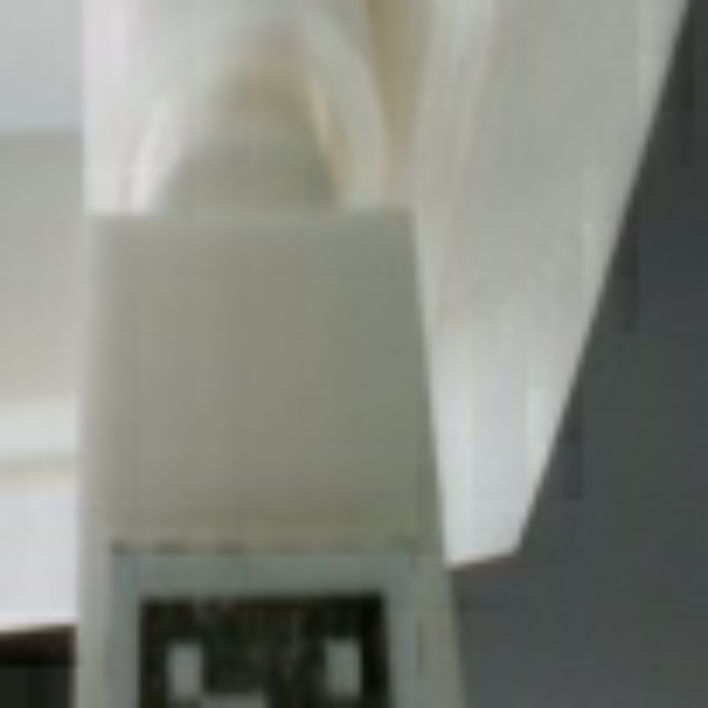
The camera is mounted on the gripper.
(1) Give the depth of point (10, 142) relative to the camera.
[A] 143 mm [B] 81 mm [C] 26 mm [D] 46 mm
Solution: [A]
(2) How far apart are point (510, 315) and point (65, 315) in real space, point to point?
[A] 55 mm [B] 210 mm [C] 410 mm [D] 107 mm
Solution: [A]
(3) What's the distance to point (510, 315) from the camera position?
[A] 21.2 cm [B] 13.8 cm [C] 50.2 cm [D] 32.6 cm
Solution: [B]
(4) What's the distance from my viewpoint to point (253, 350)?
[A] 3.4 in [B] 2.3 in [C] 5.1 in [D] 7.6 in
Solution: [A]
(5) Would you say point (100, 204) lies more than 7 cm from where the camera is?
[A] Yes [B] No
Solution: [A]
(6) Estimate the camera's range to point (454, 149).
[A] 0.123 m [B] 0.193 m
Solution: [A]
